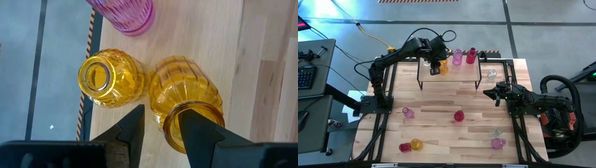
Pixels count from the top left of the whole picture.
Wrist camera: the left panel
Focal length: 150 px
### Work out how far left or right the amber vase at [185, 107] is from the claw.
right: 1.3 centimeters

